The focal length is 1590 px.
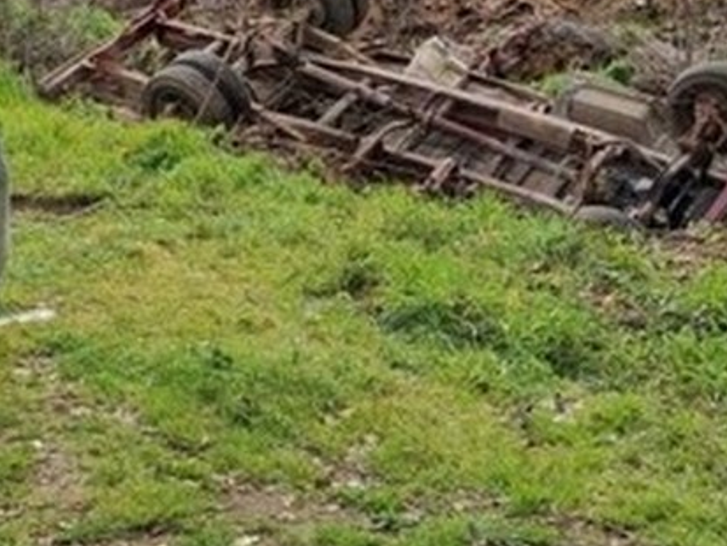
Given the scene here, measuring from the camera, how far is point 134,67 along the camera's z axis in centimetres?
1261

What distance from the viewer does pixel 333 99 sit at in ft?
36.9

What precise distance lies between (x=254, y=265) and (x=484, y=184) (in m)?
2.56

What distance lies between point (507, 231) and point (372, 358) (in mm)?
2528

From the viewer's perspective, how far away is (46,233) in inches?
311

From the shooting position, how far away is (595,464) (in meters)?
5.04

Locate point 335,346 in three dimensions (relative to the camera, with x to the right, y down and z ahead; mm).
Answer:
(-111, 278, 6110)

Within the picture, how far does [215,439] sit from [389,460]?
0.55 metres

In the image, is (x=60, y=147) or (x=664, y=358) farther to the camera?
(x=60, y=147)

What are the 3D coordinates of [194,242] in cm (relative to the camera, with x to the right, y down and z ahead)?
(-84, -15, 785)

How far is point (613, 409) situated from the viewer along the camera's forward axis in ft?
18.5

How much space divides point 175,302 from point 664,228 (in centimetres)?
342

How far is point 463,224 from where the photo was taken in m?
8.55

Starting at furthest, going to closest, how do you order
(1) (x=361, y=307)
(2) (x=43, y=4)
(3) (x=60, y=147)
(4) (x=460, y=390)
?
(2) (x=43, y=4) > (3) (x=60, y=147) > (1) (x=361, y=307) > (4) (x=460, y=390)

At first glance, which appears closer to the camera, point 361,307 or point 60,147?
point 361,307

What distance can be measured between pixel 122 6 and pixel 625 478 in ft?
41.2

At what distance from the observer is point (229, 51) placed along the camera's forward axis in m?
11.7

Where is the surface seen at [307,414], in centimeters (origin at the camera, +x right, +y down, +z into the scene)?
(-19, 46, 525)

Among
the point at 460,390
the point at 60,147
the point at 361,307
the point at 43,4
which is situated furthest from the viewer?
the point at 43,4

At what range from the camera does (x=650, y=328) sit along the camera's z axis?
22.2 ft

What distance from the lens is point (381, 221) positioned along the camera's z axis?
8491 millimetres

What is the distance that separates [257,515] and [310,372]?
45.3 inches
